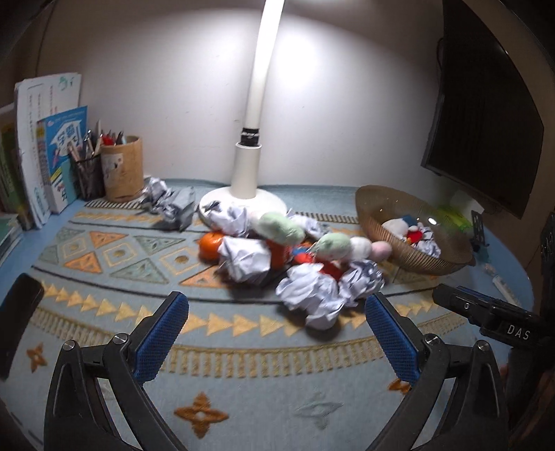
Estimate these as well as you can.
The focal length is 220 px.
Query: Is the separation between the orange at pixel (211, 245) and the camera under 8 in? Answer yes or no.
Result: no
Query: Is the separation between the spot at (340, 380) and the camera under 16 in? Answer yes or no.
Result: yes
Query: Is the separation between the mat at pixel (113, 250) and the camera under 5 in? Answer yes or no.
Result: no
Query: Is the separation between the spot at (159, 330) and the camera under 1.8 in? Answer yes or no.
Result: no
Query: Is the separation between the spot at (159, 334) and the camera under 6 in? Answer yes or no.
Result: yes
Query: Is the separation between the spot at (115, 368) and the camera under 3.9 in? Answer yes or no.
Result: yes
